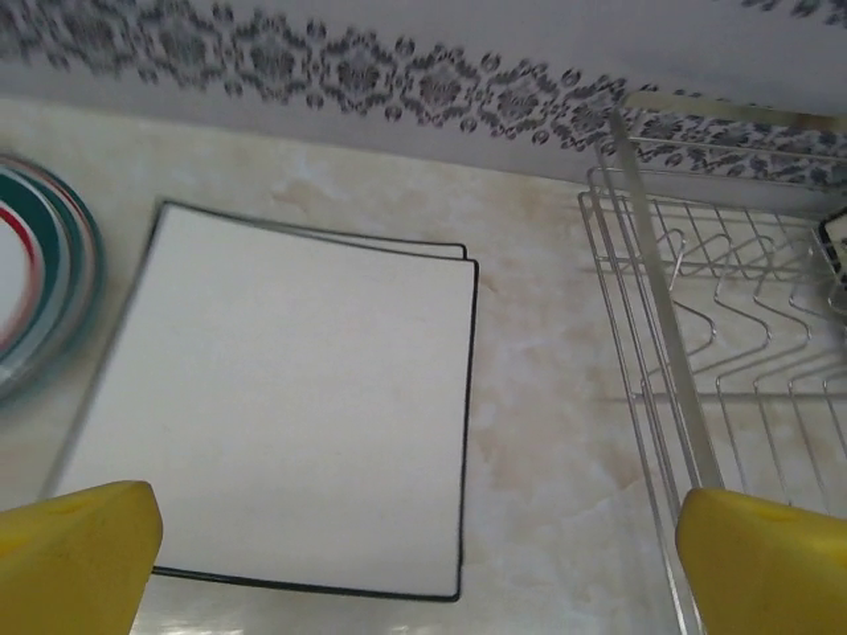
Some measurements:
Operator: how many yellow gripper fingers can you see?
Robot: There are two yellow fingers in view.
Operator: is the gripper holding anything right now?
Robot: No, there's nothing between the fingers.
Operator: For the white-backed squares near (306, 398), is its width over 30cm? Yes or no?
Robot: no
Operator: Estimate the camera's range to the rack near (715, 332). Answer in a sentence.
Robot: From the lens, the rack near (715, 332) is about 41.9cm away.
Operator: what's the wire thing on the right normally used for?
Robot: Holding dishes to dry
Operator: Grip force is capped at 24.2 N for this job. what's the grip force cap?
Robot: 24.2 N
